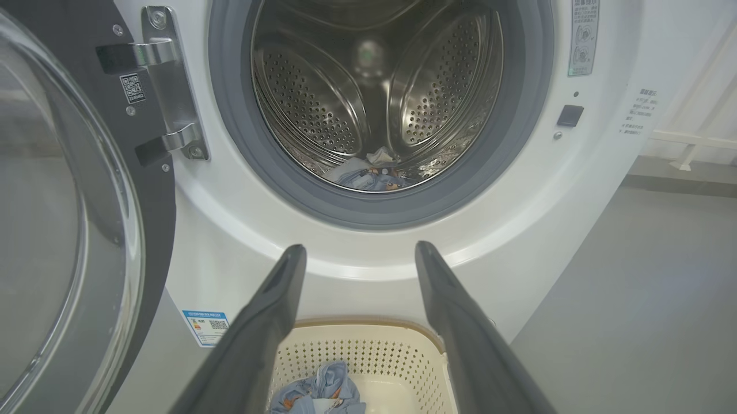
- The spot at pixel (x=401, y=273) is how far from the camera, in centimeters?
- about 40 cm
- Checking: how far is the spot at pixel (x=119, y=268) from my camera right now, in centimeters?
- about 18 cm
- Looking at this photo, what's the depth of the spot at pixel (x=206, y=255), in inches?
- about 14 in
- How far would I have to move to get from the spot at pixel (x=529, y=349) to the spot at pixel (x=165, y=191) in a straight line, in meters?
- about 0.64 m
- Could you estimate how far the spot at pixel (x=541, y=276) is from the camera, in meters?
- about 0.40 m
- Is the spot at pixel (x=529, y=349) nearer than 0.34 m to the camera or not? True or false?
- false
